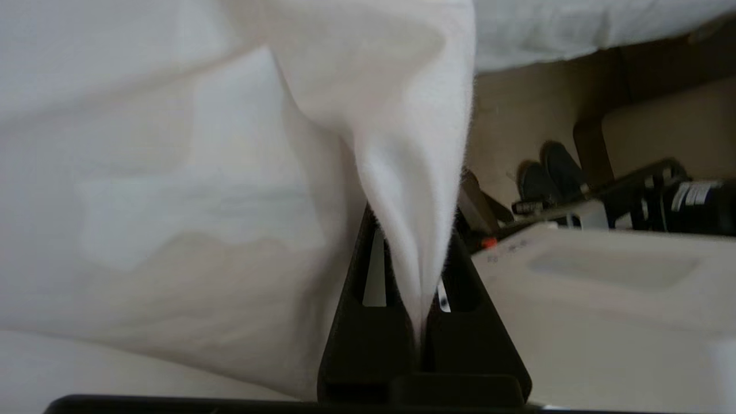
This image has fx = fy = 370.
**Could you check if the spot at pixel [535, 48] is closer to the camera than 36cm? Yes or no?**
No.

